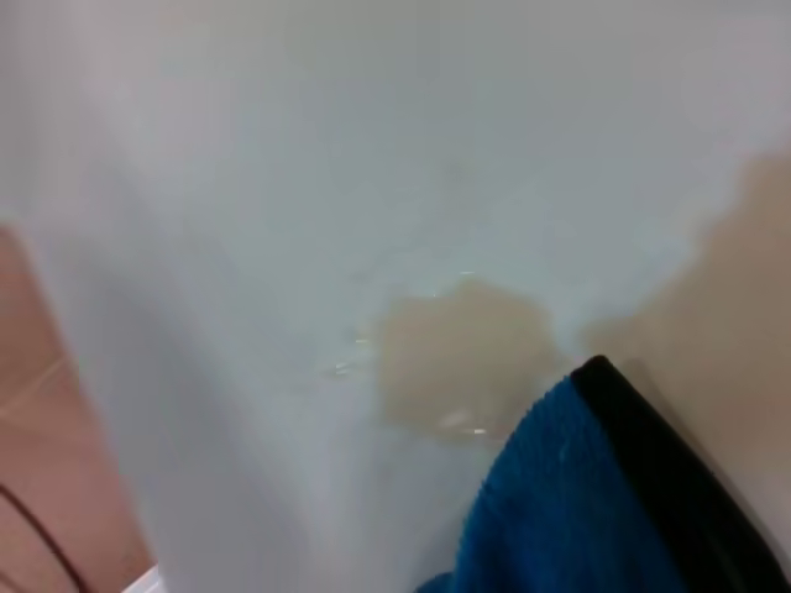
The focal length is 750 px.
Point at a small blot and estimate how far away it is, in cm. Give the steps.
Pixel: (456, 358)
Opposite edges: (402, 424), (517, 295)
Apparent span = √((517 - 402)² + (424 - 295)²) = 173 px
Physical span ≈ 5.2 cm
Depth = focal length × physical span / apparent span = 750 × 5.2 / 173 = 22.5 cm
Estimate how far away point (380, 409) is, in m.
0.227
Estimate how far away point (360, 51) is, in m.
0.242
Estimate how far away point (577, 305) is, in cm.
19.8
